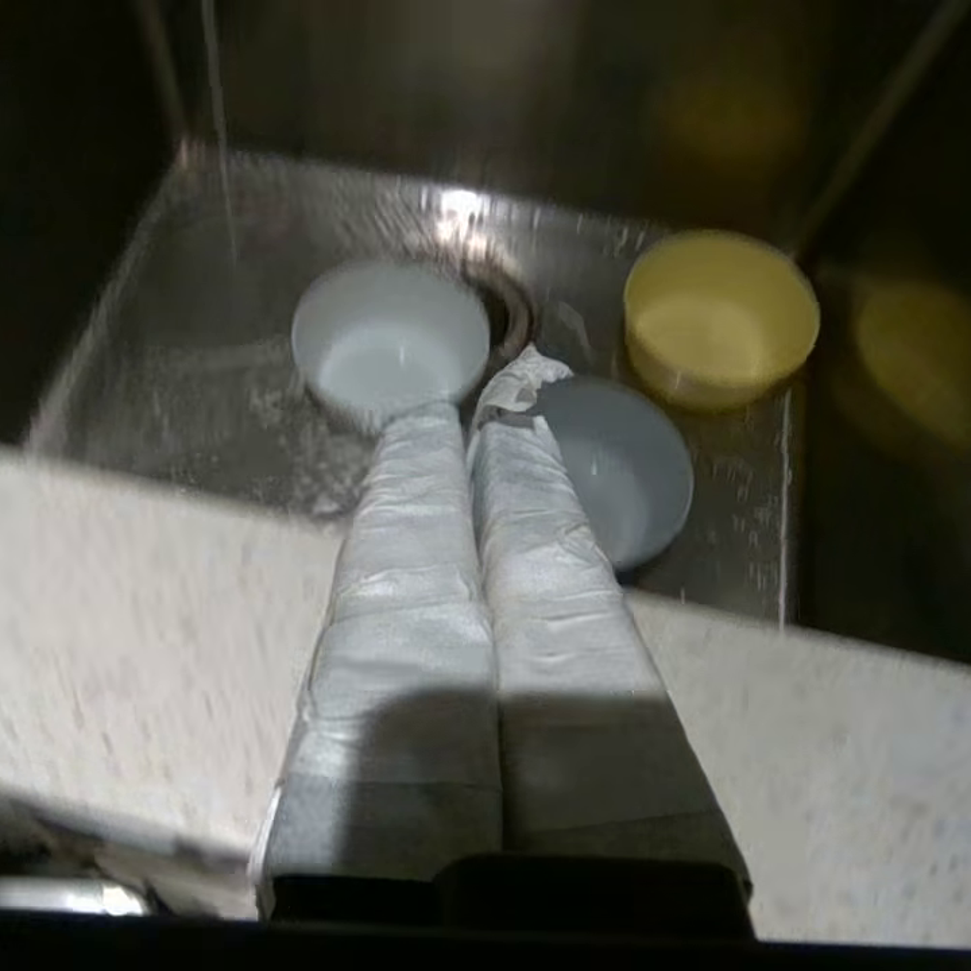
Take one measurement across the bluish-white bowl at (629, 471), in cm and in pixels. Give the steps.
Physical size: about 11.9 cm
Edge pixels: (580, 375), (669, 546)
Size in pixels = sqrt((669 - 580)^2 + (546 - 375)^2) = 193 px
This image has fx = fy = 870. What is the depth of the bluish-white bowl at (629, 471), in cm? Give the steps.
Depth = focal length * physical size / size in pixels = 870 * 11.9 / 193 = 53.6 cm
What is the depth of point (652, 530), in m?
0.50
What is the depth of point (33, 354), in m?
0.53
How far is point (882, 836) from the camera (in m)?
0.23
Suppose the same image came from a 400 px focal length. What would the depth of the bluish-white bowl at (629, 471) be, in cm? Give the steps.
Depth = focal length * physical size / size in pixels = 400 * 11.9 / 193 = 24.7 cm
